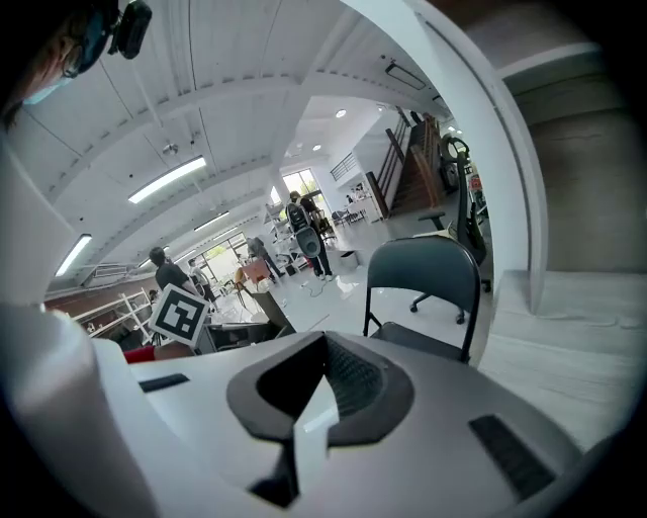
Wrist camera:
What's the 3D distance the surface at 247,169 to the surface at 204,179? In feet, please. A rough figure will do. 3
What's the 3D distance the surface at 375,281 to the surface at 277,135? In feet, please. A rough figure will do. 10
What's the 3D distance the surface at 395,264 to the surface at 243,153? In feet, please. A rough figure will do. 11
Give me the range from the camera to the surface at 384,267. In feet, please. A rough figure will do. 2
The surface at 247,169 or the surface at 395,264, farther from camera? surface at 247,169
What is the depth value of the surface at 277,135? In feet, please. A rough figure will do. 7
How far does the camera sit from the surface at 204,179? In feet, please. A rough figure will do. 8
